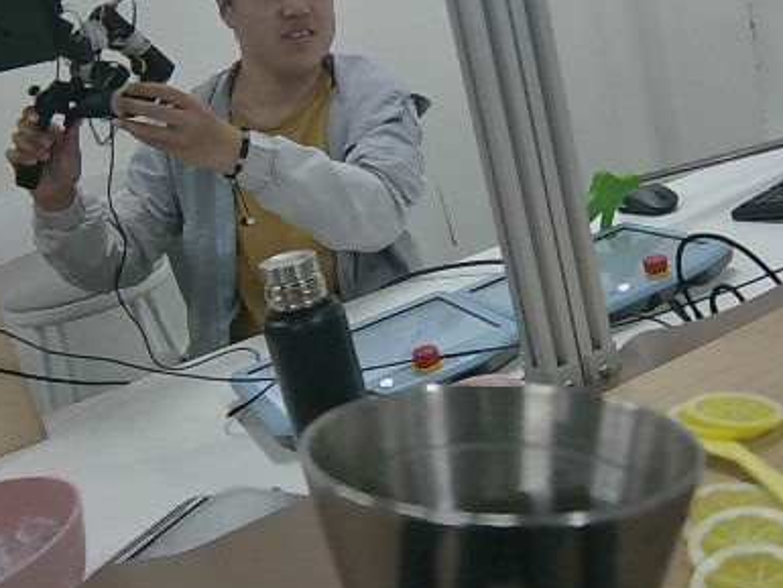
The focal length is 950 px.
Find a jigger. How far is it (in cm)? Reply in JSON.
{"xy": [503, 521], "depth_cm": 18.1}
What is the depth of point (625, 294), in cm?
107.8
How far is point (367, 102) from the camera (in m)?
1.443
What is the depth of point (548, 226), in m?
0.655
